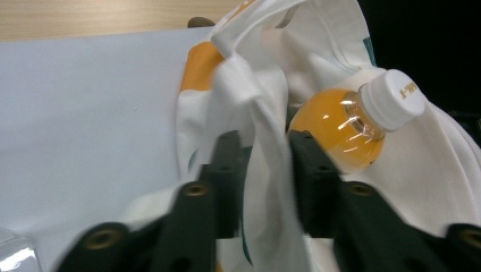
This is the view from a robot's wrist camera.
the white cap seen at (393, 99) est. width - 0.029 m.
the white cap seen at (393, 99) depth (from camera) - 0.125 m.
